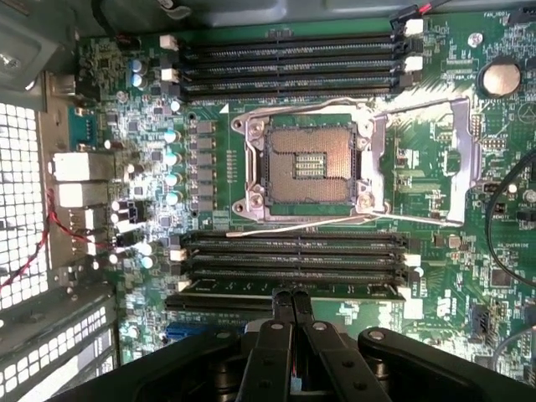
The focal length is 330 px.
> Teleop here, how wide is the empty processor socket located at <309, 167> so I can set the jaws?
(A) 32 mm (B) 57 mm (C) 102 mm
B
> The empty processor socket located at <309, 167> and the ram stick located at <253, 287>: distance?
(A) 35 mm (B) 85 mm (C) 133 mm (D) 55 mm
B
> In this picture, how far from the camera is the ram stick located at <253, 287>?
(A) 212 mm (B) 106 mm
A
> What's the depth of the empty processor socket located at <309, 167> in this frame?
(A) 107 mm (B) 151 mm (C) 214 mm
C
